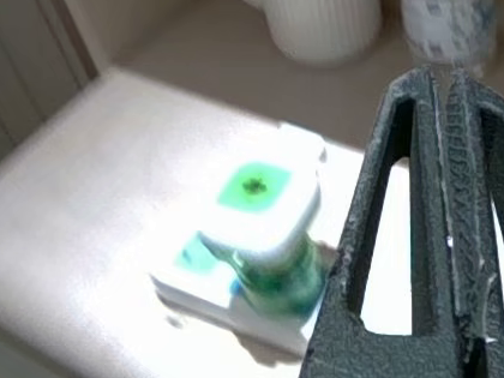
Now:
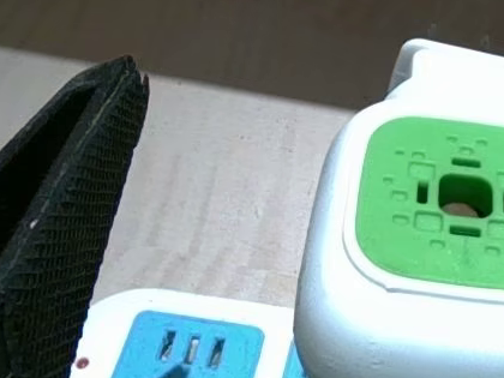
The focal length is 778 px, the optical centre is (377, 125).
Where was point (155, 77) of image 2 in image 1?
[256, 116]
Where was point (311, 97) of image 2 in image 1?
[328, 136]
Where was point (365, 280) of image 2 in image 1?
[222, 220]
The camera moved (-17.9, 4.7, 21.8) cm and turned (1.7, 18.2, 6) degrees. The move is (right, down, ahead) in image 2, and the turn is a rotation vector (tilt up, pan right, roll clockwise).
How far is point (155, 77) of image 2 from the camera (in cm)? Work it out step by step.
Match in image 1: (256, 116)
Lens distortion: small
Without the rotation = (256, 116) rotated by (-1.7, -18.2, -6) degrees = (-19, 168)
Disparity in x = -19 - 155 = -174 px
Pixels from centre = -19 - 377 = -396 px
Depth = (focal length · move right - pixels from centre · move ahead) / disparity = (778 · (-17.9) - (-396) · 21.8) / (-174) = (-13926.2 - (-8632.8)) / (-174) = -5293.4 / (-174) = 30.4 cm
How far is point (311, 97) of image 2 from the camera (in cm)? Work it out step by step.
Match in image 1: (328, 136)
Lens distortion: small
Without the rotation = (328, 136) rotated by (-1.7, -18.2, -6) degrees = (69, 180)
Disparity in x = 69 - 311 = -242 px
Pixels from centre = 69 - 377 = -308 px
Depth = (focal length · move right - pixels from centre · move ahead) / disparity = (778 · (-17.9) - (-308) · 21.8) / (-242) = (-13926.2 - (-6714.4)) / (-242) = -7211.8 / (-242) = 29.8 cm
